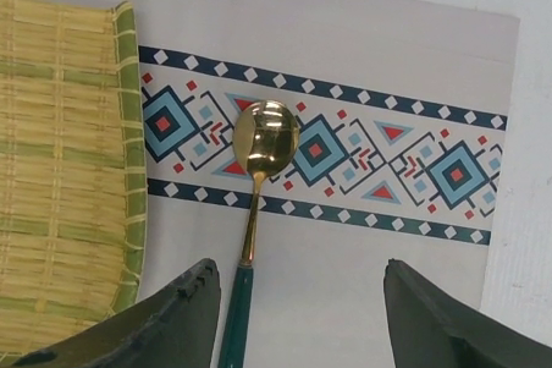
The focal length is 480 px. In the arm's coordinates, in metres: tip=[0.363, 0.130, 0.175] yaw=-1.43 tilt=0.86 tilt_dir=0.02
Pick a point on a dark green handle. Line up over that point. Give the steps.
Dark green handle: at (236, 329)
Where the gripper would land: (270, 233)
Gap right in the image ≈ -0.023 m
Gap up in the image ≈ -0.059 m
Image right, in the arm's axes = (cos(yaw), sin(yaw)) = (cos(-1.43), sin(-1.43)) = (0.140, -0.990)
Image up, in the arm's axes = (-sin(yaw), cos(yaw)) = (0.990, 0.140)
Move = gap right · image right + gap up · image up = -0.023 · (0.140, -0.990) + (-0.059) · (0.990, 0.140) = (-0.062, 0.015) m
New position = tip + move = (0.363, 0.130) + (-0.062, 0.015) = (0.301, 0.145) m
Length of the move = √((-0.062)² + 0.015²) = 0.064 m
Lined up before moving (within 0.02 m)? 0.064 ≥ 0.02, so no
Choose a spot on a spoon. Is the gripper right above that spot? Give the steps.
Spoon: at (265, 139)
Where the gripper would land: (270, 233)
Gap right in the image ≈ -0.005 m
Gap up in the image ≈ 0.057 m
Image right, in the arm's axes = (cos(yaw), sin(yaw)) = (cos(-1.43), sin(-1.43)) = (0.140, -0.990)
Image up, in the arm's axes = (-sin(yaw), cos(yaw)) = (0.990, 0.140)
Move = gap right · image right + gap up · image up = -0.005 · (0.140, -0.990) + 0.057 · (0.990, 0.140) = (0.056, 0.013) m
New position = tip + move = (0.363, 0.130) + (0.056, 0.013) = (0.419, 0.143) m
Length of the move = √(0.056² + 0.013²) = 0.057 m
Lined up (within 0.02 m)? 0.057 ≥ 0.02, so no
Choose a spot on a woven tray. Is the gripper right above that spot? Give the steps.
Woven tray: at (29, 158)
Where the gripper would land: (270, 233)
Gap right in the image ≈ -0.140 m
Gap up in the image ≈ 0.046 m
Image right, in the arm's axes = (cos(yaw), sin(yaw)) = (cos(-1.43), sin(-1.43)) = (0.140, -0.990)
Image up, in the arm's axes = (-sin(yaw), cos(yaw)) = (0.990, 0.140)
Move = gap right · image right + gap up · image up = -0.140 · (0.140, -0.990) + 0.046 · (0.990, 0.140) = (0.026, 0.145) m
New position = tip + move = (0.363, 0.130) + (0.026, 0.145) = (0.389, 0.275) m
Length of the move = √(0.026² + 0.145²) = 0.147 m
Lined up (within 0.02 m)? 0.147 ≥ 0.02, so no
